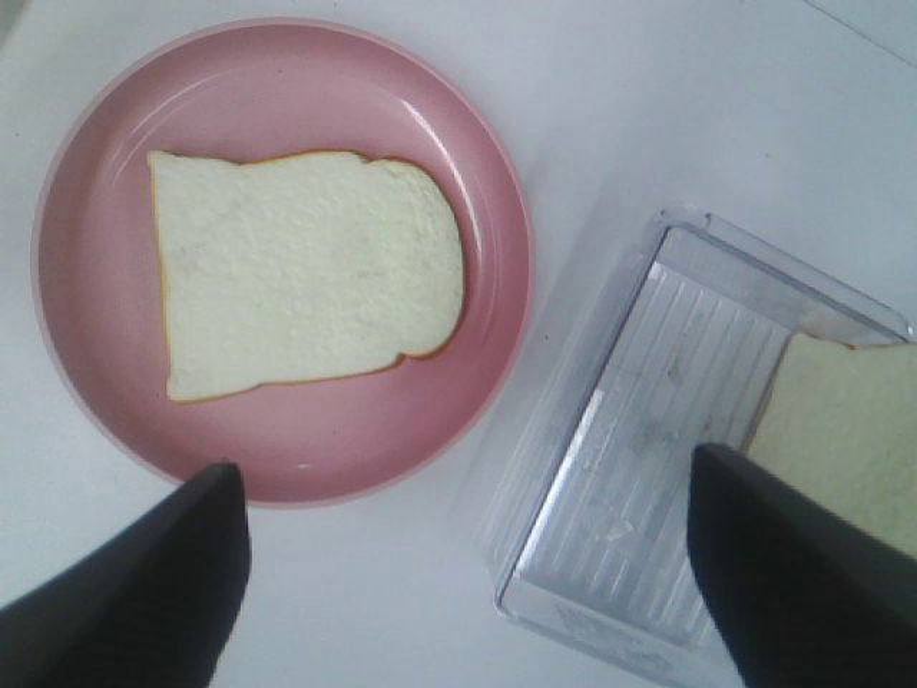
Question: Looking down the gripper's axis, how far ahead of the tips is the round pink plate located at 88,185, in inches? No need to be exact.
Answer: 8in

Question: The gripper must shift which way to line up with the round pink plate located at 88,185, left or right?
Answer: left

